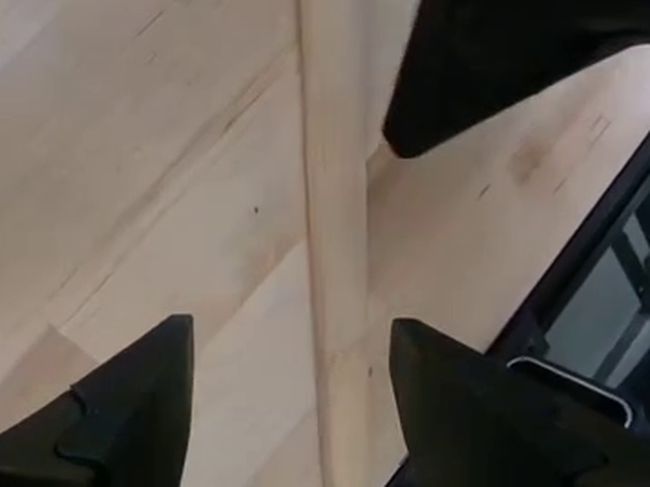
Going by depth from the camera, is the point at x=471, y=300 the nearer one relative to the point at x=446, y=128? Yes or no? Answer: No
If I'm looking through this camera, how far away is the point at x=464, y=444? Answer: Roughly 8.0 cm
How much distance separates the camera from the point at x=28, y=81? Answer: Roughly 12.6 cm
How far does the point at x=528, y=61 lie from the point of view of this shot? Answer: Roughly 13.8 cm
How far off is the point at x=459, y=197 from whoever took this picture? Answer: Roughly 21.3 cm
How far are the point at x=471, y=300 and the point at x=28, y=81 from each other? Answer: Roughly 16.7 cm
